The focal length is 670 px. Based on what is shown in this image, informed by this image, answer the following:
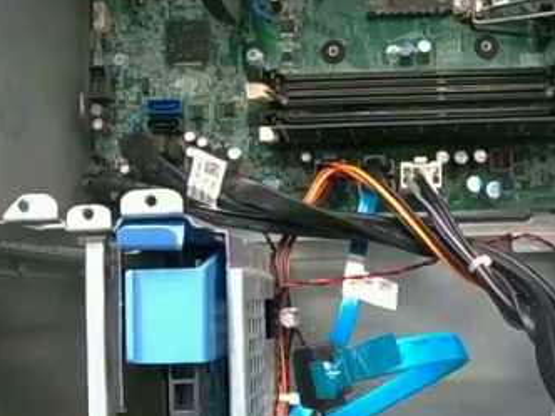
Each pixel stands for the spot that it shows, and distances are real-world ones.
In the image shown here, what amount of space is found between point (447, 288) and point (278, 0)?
0.535 feet

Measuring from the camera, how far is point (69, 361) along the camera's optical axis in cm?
31.2

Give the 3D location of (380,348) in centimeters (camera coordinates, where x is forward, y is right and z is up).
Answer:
(14.8, 2.3, -3.2)

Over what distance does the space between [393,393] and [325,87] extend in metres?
0.162

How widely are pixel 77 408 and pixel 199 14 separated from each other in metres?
0.199

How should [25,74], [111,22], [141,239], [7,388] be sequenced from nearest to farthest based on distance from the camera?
1. [141,239]
2. [7,388]
3. [25,74]
4. [111,22]

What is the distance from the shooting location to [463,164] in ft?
1.027

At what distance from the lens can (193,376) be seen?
0.615ft

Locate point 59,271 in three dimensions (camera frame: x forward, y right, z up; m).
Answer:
(0.306, -0.096, -0.029)

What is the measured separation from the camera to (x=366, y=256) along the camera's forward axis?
280 millimetres

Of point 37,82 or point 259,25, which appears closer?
point 37,82

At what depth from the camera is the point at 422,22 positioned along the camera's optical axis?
33.0cm

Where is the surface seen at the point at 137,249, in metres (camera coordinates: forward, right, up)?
(0.185, -0.037, -0.012)

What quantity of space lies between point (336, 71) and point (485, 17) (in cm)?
7.7

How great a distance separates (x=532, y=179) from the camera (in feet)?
1.023

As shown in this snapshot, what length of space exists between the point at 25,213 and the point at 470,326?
0.714ft

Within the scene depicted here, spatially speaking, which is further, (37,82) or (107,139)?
(107,139)

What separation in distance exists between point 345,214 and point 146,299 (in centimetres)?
10.6

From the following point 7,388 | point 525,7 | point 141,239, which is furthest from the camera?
point 525,7

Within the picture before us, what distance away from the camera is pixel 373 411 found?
0.723ft

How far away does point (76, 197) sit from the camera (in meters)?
0.321

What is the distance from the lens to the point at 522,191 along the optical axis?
1.023 ft

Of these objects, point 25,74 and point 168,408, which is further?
point 25,74
